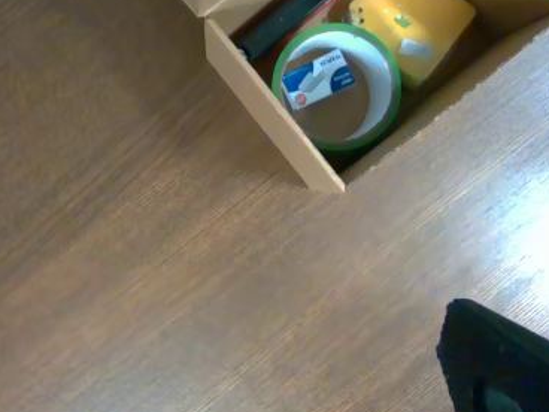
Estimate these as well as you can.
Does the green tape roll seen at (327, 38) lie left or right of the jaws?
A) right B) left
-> A) right
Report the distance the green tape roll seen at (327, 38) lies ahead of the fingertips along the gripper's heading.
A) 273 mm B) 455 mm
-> A) 273 mm
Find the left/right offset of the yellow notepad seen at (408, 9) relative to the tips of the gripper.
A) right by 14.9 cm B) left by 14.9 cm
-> A) right by 14.9 cm
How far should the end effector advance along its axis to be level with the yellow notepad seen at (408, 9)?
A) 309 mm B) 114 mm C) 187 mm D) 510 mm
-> A) 309 mm
